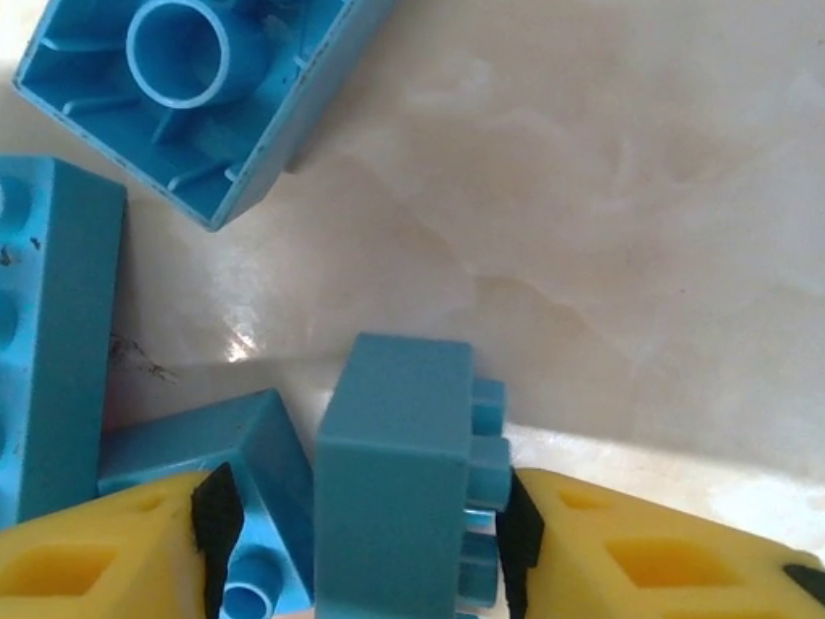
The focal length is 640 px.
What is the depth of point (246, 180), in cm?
8.1
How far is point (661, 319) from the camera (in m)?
0.097
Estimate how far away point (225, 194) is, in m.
0.088
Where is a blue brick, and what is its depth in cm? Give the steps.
Position in the image: (401, 496)
Edge pixels: (317, 487), (509, 487)
Size in the image = 509 - 317 = 192 px
True size ≈ 2.4 cm
Distance from the camera = focal length · true size / size in the image = 640 · 2.4 / 192 = 8.0 cm
